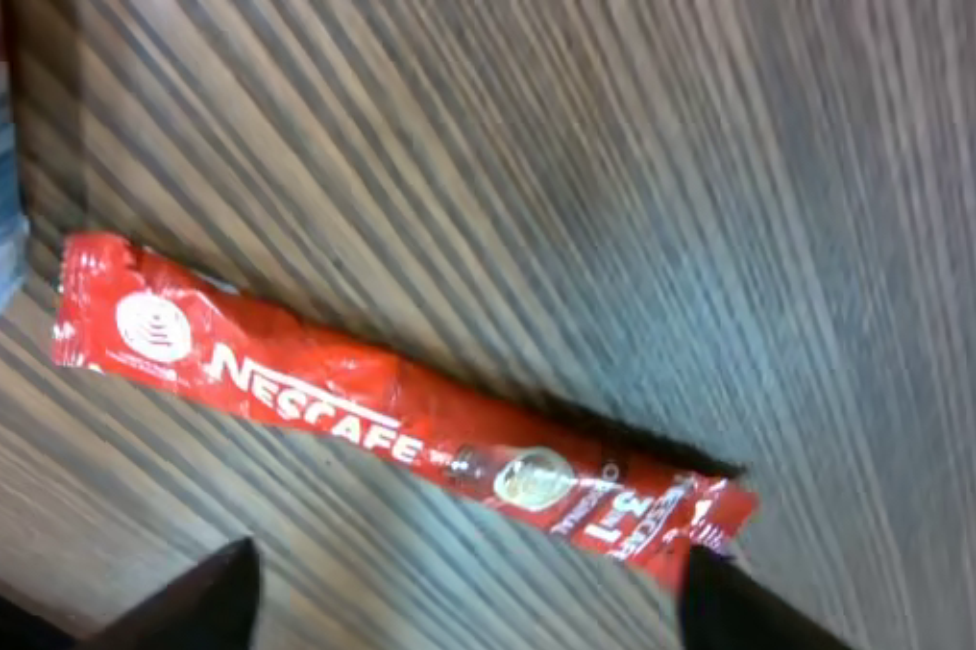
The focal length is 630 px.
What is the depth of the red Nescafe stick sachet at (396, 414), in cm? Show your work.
Physical size: about 16.4 cm
Endpoints: (60, 288), (729, 540)
Size in pixels = sqrt((729 - 60)^2 + (540 - 288)^2) = 715 px
Distance = focal length * physical size / size in pixels = 630 * 16.4 / 715 = 14.5 cm
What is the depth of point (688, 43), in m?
0.09
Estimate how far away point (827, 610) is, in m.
0.18
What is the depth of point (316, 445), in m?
0.15
